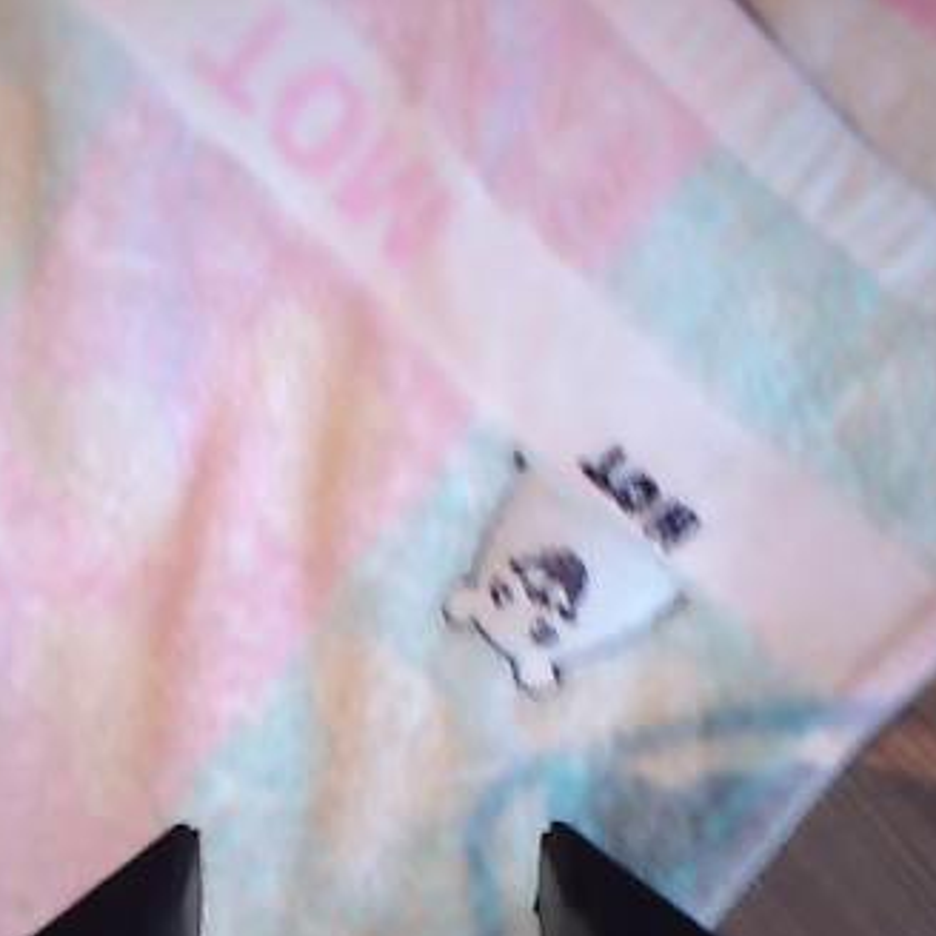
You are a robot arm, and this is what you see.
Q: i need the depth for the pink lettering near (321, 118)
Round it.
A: around 22 cm
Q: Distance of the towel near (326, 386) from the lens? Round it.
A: around 22 cm
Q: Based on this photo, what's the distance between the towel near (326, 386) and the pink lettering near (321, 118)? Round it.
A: around 5 cm
